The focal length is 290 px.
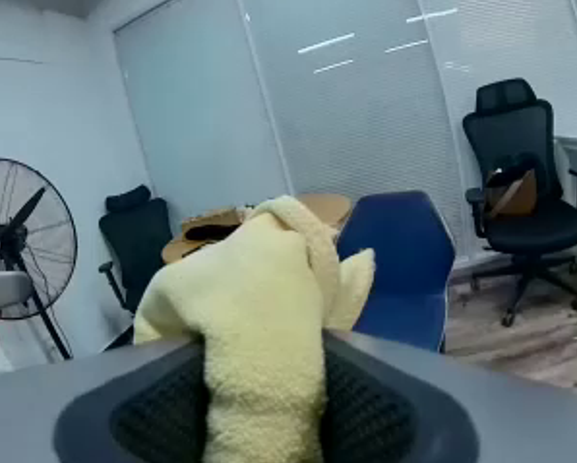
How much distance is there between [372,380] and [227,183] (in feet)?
6.385

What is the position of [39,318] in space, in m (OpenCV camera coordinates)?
(-1.436, 0.571, 1.396)

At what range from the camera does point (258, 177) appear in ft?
6.177

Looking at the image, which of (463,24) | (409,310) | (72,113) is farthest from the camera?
(72,113)

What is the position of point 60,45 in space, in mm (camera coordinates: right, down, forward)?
(-1592, -1230, 1429)

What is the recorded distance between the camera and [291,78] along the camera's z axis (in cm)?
161.6

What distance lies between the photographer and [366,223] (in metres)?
1.104

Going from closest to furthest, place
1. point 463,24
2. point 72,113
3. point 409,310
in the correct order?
point 409,310 → point 463,24 → point 72,113

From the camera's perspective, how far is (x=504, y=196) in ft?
4.208

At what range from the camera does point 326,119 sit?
1.669 metres

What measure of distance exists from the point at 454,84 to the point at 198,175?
69.23 inches

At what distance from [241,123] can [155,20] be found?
3.339ft

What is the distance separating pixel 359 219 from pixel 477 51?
131.9 centimetres

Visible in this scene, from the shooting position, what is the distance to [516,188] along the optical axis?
4.151ft

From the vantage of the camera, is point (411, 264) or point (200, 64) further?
point (200, 64)

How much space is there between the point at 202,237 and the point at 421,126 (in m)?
1.382

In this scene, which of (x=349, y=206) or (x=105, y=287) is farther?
(x=105, y=287)

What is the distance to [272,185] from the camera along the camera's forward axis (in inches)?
74.17

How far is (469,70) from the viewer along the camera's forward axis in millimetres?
1402

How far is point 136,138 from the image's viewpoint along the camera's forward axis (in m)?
1.936

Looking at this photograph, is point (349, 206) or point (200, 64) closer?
point (349, 206)

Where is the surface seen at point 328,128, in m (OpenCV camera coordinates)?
(0.247, -0.617, 1.688)

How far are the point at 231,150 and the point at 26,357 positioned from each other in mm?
1797
